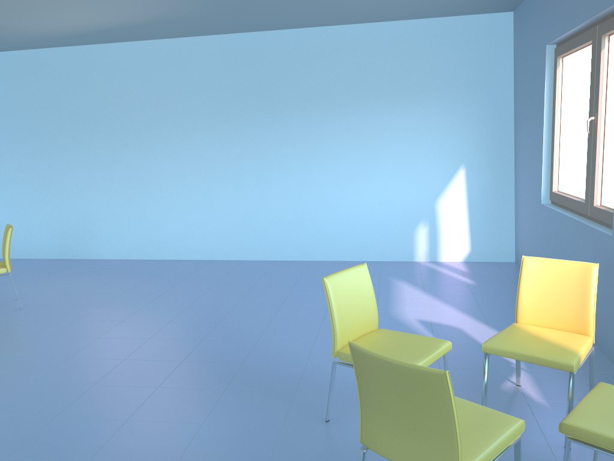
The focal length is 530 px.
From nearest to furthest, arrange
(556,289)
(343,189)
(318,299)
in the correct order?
1. (556,289)
2. (318,299)
3. (343,189)

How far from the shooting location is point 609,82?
129 inches

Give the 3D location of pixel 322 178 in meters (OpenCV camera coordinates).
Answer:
(0.17, -0.56, 5.72)

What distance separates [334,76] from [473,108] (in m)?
1.48

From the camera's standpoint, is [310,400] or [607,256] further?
[607,256]

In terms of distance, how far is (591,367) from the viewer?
8.23ft

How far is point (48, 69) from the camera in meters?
6.20

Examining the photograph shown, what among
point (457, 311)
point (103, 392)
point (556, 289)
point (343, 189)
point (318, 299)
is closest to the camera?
point (556, 289)

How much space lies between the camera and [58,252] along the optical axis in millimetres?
6571

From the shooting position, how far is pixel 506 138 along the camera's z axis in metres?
5.40

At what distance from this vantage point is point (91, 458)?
7.56 feet

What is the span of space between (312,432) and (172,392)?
0.88 meters

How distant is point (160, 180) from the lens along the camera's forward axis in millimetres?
6115

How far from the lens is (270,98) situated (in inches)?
228

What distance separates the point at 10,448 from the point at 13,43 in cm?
496

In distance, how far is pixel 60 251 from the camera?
6.56 meters

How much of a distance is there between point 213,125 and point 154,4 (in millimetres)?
1612

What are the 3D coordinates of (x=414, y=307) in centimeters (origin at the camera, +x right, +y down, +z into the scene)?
(84, 60, 414)

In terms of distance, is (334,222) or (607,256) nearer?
(607,256)

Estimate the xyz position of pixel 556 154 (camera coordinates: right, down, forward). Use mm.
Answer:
(1986, -605, 4238)

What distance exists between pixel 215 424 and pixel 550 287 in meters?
1.74

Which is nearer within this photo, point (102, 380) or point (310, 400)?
point (310, 400)

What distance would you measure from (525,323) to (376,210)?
309 centimetres
